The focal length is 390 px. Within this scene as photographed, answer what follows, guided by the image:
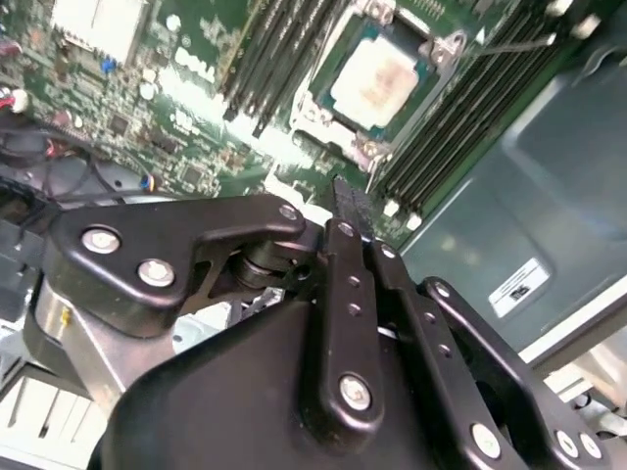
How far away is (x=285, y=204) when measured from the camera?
118 mm

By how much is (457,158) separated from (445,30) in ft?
0.261

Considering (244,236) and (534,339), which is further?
(534,339)

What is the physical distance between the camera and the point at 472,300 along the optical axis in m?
0.209

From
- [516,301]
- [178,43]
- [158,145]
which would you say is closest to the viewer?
[516,301]

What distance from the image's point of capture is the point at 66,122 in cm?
26.4

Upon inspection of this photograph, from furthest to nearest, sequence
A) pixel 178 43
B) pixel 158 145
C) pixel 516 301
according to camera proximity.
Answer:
pixel 158 145
pixel 178 43
pixel 516 301

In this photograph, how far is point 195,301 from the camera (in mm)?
97

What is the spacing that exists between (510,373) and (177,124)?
0.243 m

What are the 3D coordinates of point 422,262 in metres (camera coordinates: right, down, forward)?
(0.077, 0.021, 0.271)

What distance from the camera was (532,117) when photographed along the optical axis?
0.804ft

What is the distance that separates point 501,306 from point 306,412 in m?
0.158

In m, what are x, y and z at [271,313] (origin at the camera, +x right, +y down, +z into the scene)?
(-0.008, 0.017, 0.082)

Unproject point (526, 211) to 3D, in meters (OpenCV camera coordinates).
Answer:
(0.115, -0.012, 0.206)

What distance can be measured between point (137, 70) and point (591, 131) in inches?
10.35

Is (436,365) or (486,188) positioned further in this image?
(486,188)

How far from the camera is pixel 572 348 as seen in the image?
14.9cm

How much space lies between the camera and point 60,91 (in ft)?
0.835

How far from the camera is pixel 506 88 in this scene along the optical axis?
0.239 m

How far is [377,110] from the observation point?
0.244m

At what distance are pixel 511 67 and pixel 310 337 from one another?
0.759 ft

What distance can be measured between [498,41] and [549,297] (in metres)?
0.153

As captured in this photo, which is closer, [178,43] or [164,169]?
[178,43]
